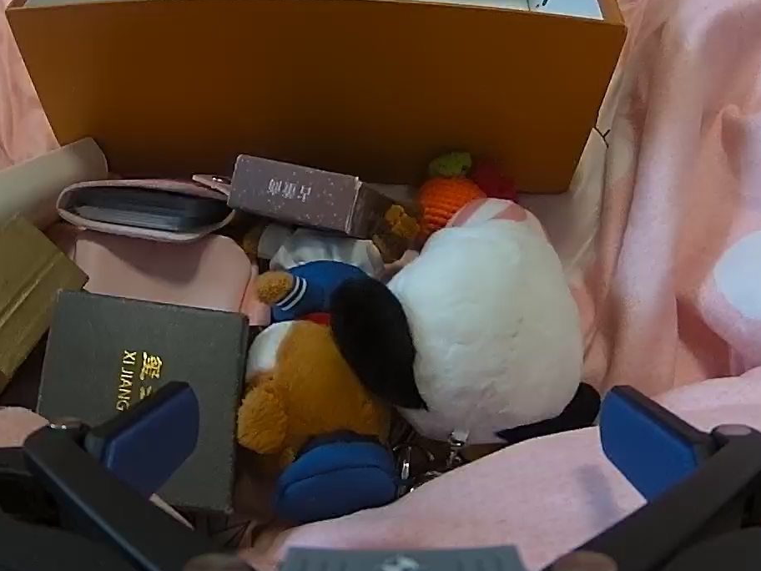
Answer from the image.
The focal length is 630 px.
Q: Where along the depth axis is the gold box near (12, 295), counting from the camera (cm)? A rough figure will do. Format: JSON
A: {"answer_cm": 21}
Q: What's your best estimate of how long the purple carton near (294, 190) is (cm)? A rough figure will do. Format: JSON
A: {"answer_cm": 7}
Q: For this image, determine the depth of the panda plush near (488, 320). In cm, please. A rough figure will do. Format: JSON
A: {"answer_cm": 21}
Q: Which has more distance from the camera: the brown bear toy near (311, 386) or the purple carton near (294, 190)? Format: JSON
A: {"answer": "purple carton"}
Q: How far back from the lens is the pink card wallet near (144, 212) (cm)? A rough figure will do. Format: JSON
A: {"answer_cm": 25}
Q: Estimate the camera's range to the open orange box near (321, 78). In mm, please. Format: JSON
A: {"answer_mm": 284}
